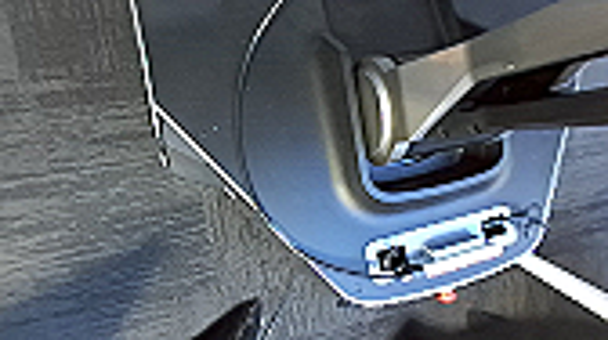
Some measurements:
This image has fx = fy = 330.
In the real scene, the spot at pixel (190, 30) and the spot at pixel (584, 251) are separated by 49.9 inches, point to point.
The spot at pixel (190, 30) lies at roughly 15.1 inches from the camera.
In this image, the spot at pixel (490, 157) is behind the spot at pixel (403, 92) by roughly 5.6 inches.
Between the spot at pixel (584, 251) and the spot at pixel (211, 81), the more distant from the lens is the spot at pixel (584, 251).
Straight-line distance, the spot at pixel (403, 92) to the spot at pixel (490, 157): 8.9 inches.
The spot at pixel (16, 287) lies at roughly 24.6 inches from the camera.
